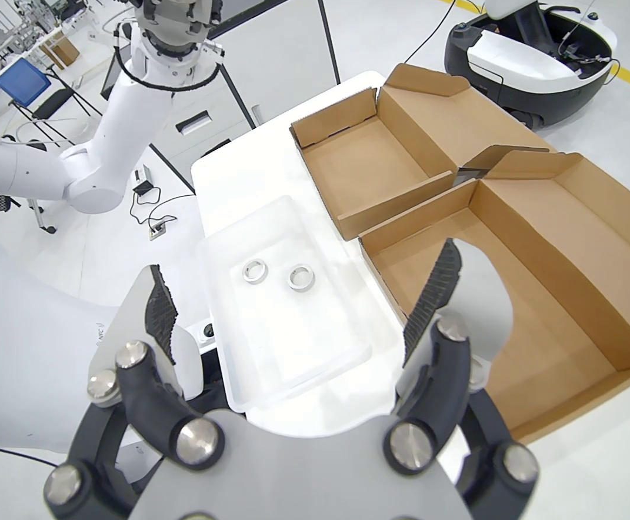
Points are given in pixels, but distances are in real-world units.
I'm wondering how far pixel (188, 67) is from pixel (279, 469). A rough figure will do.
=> 455 millimeters
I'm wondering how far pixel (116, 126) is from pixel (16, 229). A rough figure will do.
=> 3186 millimeters
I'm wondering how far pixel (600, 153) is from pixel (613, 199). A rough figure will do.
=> 1192 millimeters
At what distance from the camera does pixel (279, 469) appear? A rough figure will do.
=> 54 millimeters
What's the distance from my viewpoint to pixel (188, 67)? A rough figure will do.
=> 357 millimeters
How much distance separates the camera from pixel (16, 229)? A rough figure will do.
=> 2423 millimeters
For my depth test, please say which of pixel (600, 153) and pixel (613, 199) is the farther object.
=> Pixel (600, 153)
